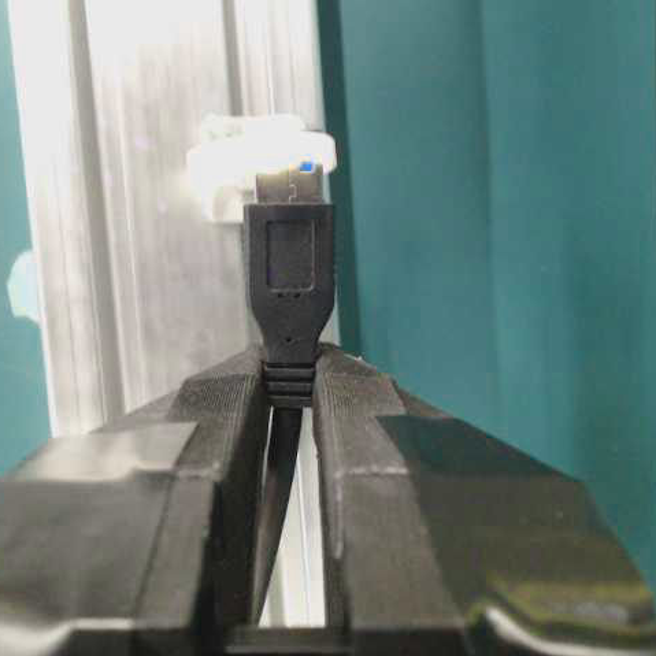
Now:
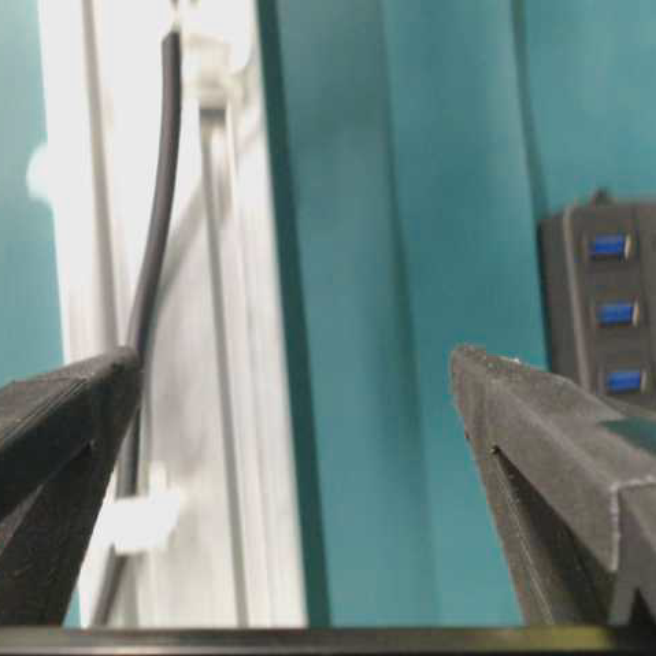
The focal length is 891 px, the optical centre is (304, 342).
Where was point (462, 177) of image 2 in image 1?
[578, 339]
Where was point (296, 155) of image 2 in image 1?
[365, 317]
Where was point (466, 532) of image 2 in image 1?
out of view
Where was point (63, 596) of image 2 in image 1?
on the gripper
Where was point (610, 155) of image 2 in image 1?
out of view
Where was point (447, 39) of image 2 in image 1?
[568, 149]
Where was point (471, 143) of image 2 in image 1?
[593, 292]
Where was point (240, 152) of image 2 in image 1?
hidden
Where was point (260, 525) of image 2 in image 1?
out of view
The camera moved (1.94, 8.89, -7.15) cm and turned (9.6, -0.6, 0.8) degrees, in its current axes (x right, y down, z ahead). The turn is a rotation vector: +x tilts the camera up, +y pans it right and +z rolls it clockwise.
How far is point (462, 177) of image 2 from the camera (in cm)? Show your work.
Match in image 1: (578, 339)
Lens distortion: small
Without the rotation = (578, 339) rotated by (-9.6, 0.6, -0.8) degrees = (593, 486)
Parallax in y = 486 − 177 = 309 px
Pixels from centre = 486 − 342 = 144 px
Depth = (focal length × move down − pixels from centre × move ahead) ÷ parallax = (891 × 8.89 − 144 × (-7.15)) ÷ 309 = (7920.99 − (-1029.6)) ÷ 309 = 8950.59 ÷ 309 = 29.0 cm
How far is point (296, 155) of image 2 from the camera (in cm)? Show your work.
Match in image 1: (365, 317)
Lens distortion: small
Without the rotation = (365, 317) rotated by (-9.6, 0.6, -0.8) degrees = (376, 466)
Parallax in y = 466 − 155 = 311 px
Pixels from centre = 466 − 342 = 124 px
Depth = (focal length × move down − pixels from centre × move ahead) ÷ parallax = (891 × 8.89 − 124 × (-7.15)) ÷ 311 = (7920.99 − (-886.6)) ÷ 311 = 8807.59 ÷ 311 = 28.3 cm
